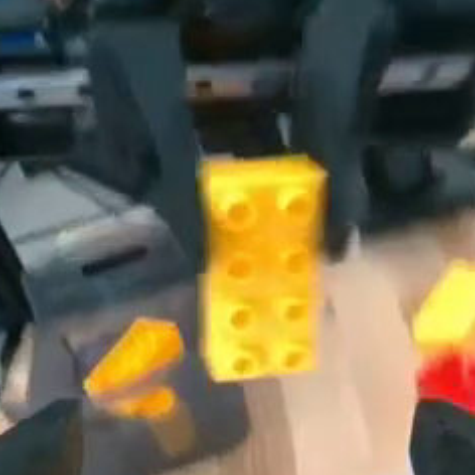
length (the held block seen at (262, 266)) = 62 mm
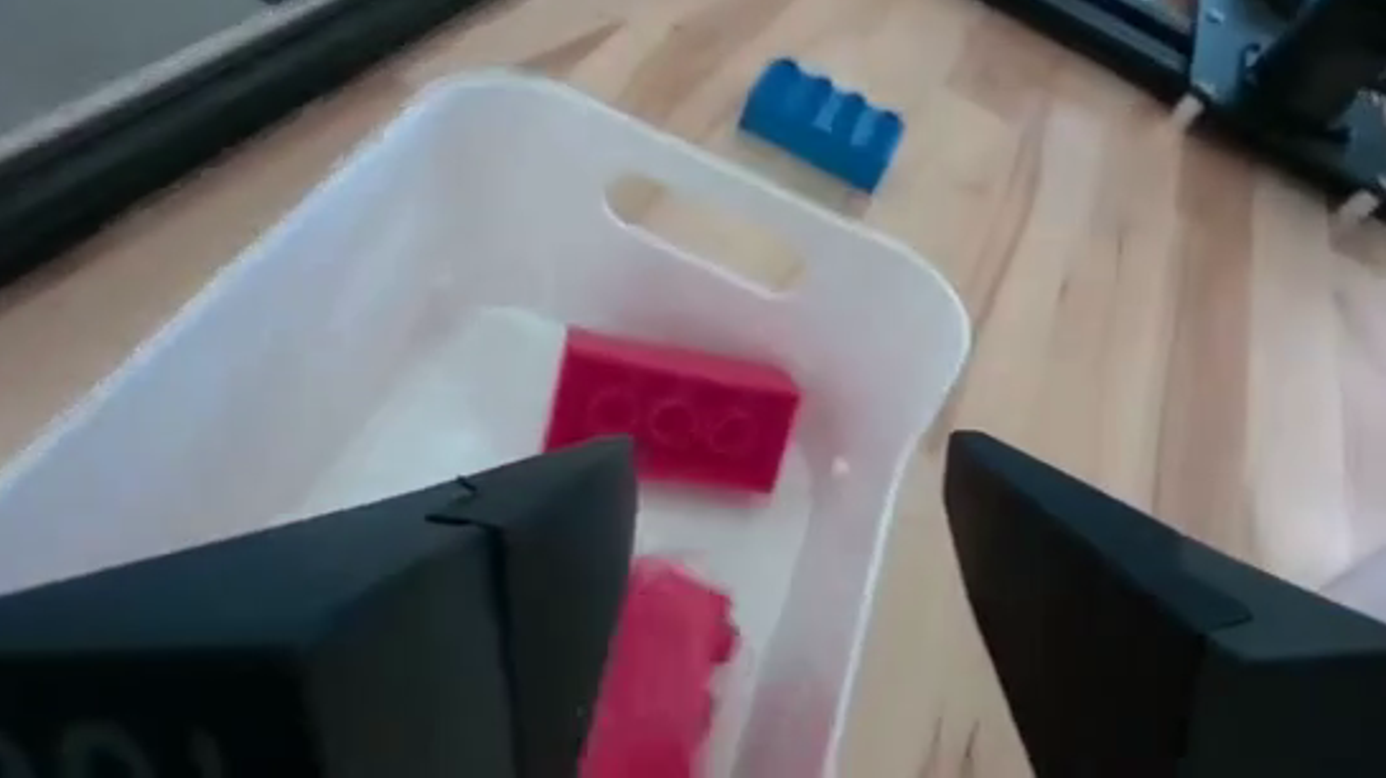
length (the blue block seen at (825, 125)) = 66 mm
